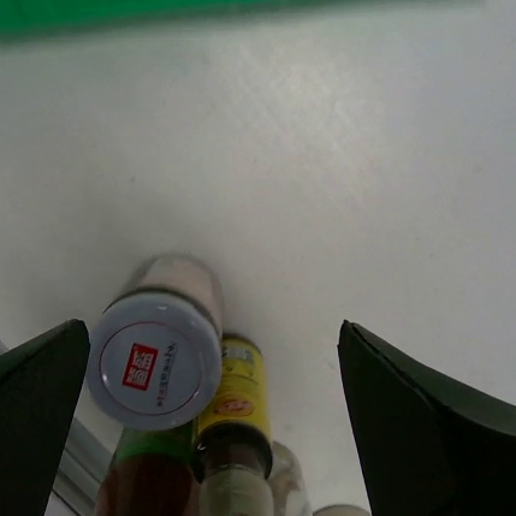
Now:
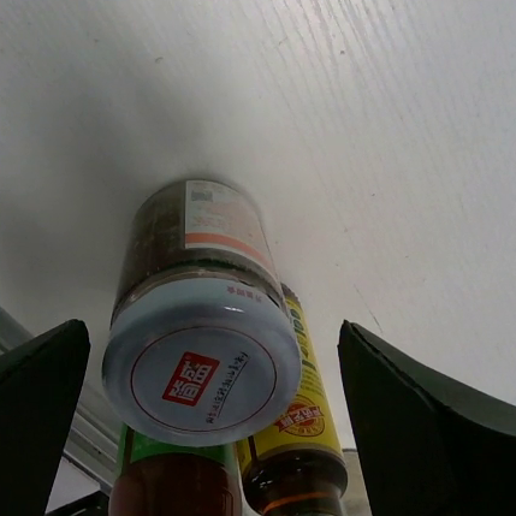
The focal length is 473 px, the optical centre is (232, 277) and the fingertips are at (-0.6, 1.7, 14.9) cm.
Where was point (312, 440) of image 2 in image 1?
[240, 418]
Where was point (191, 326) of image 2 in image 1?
[136, 322]
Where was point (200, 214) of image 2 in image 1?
[161, 270]
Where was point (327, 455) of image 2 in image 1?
[251, 427]
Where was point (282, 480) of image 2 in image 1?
[213, 444]
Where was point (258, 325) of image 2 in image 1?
[180, 320]
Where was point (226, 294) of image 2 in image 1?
[161, 300]
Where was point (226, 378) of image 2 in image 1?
[165, 364]
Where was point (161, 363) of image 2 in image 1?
[119, 354]
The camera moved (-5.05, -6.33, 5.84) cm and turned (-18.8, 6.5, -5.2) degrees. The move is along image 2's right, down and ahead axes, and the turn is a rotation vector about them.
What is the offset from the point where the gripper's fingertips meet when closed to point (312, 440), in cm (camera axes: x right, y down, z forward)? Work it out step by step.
Same point in image 1: (240, 418)
Lens distortion: small
Without the rotation = (240, 418) rotated by (18.8, -6.5, 5.2) degrees = (181, 257)
Shift in y = 257 - 440 = -183 px
Pixels from centre = 257 - 277 = -20 px
Depth = (focal length · move down - pixels from centre · move ahead) / shift = (473 · (-6.33) - (-20) · 5.84) / (-183) = (-2994.09 - (-116.8)) / (-183) = -2877.29 / (-183) = 15.7 cm
Right of the camera = (x - centre x) · depth / focal length = (312 - 232) · 15.7 / 473 = 2.7 cm
Down from the camera = (y - centre y) · depth / focal length = (440 - 277) · 15.7 / 473 = 5.4 cm
Offset = (right, down, depth) - fingertips = (2.7, 5.4, 15.7) - (-0.6, 1.7, 14.9) = (3.3, 3.7, 0.8) cm
If I closed now, would that point be between the fingertips? no
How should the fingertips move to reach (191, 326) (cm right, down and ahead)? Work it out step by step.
Same point in image 1: (136, 322)
Lens distortion: small
Without the rotation = (136, 322) rotated by (18.8, -6.5, 5.2) degrees = (78, 151)
Shift in y = 151 - 326 = -175 px
Pixels from centre = 151 - 277 = -126 px
Depth = (focal length · move down - pixels from centre · move ahead) / shift = (473 · (-6.33) - (-126) · 5.84) / (-175) = (-2994.09 - (-735.84)) / (-175) = -2258.25 / (-175) = 12.9 cm
Right of the camera = (x - centre x) · depth / focal length = (191 - 232) · 12.9 / 473 = -1.1 cm
Down from the camera = (y - centre y) · depth / focal length = (326 - 277) · 12.9 / 473 = 1.3 cm
Offset = (right, down, depth) - fingertips = (-1.1, 1.3, 12.9) - (-0.6, 1.7, 14.9) = (-0.5, -0.4, -2.0) cm
If I closed now, would that point be between the fingertips? maybe
